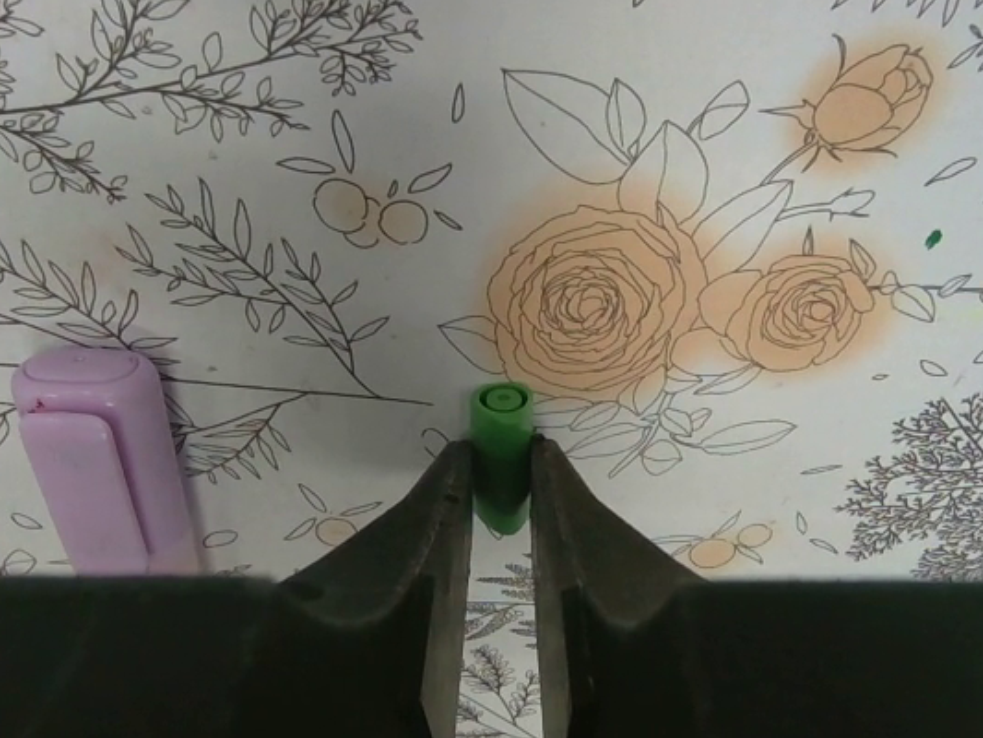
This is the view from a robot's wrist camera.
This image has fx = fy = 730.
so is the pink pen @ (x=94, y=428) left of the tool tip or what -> Yes
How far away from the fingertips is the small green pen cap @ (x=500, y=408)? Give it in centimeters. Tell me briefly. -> About 1.4 cm straight-line.
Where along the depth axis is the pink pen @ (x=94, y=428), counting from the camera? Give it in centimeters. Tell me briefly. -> Approximately 11.9 cm.
